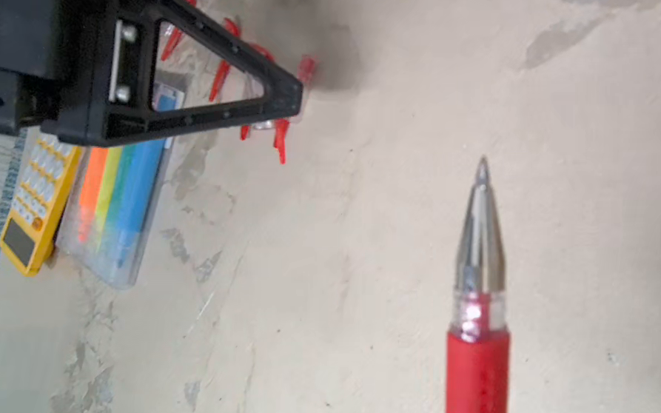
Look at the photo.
Guess how far point (269, 370) is from the lens.

0.288 meters

Does point (388, 61) or point (243, 220) sit farther from the camera?

point (243, 220)

Under 0.2 meters from the camera, point (359, 336)? Reply YES or NO.

NO

What depth does the camera see point (269, 262) at?

0.305 meters

How far does the camera sit from point (657, 73)?

0.162 meters

Give me the range from the camera to point (325, 243).

0.274 meters

how far between point (269, 370) and point (359, 336)

0.067 meters

